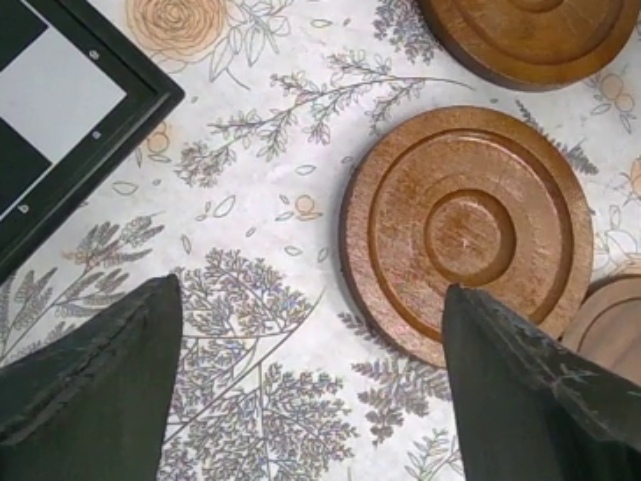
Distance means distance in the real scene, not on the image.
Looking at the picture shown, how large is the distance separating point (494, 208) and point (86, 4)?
0.589 ft

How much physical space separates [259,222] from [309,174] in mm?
29

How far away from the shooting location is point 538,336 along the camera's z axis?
0.113m

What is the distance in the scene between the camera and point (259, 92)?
11.96 inches

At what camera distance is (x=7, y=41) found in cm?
26.2

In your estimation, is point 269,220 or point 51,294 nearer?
point 51,294

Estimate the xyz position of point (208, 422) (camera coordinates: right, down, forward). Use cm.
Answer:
(-4.3, 6.9, 28.9)

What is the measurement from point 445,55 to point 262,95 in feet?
0.274

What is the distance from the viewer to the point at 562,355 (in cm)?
10.5

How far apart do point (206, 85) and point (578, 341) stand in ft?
0.617

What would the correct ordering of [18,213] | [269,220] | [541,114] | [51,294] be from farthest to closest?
[541,114], [269,220], [51,294], [18,213]

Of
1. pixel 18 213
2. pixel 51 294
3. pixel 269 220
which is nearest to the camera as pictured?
pixel 18 213

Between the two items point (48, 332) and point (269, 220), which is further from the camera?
point (269, 220)

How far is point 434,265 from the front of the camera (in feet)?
1.009

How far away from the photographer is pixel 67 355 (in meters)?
0.102

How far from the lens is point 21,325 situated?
27.6 centimetres

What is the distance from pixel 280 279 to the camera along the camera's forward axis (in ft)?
0.984

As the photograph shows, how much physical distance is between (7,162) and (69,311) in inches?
2.33

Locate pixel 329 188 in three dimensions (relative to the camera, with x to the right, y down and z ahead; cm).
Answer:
(0.3, -2.1, 30.8)

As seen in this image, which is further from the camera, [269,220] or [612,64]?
[612,64]

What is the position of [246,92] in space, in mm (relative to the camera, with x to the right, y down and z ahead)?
(-30, -60, 303)

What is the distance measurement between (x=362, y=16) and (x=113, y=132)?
118mm

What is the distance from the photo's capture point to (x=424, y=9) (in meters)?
0.319
